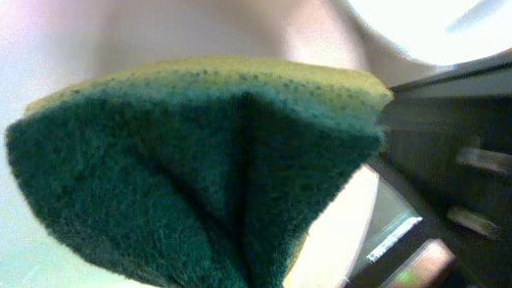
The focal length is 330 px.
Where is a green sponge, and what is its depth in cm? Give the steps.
Pixel: (183, 160)
Endpoints: (93, 81), (311, 221)
Span in pixels = sqrt((311 - 93)^2 + (221 - 81)^2) = 259 px
Actual span ≈ 5.2 cm
Distance from the camera = focal length * actual span / span in pixels = 330 * 5.2 / 259 = 6.6 cm
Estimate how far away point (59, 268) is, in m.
0.105
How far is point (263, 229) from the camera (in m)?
0.070
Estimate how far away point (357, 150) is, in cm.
6.3
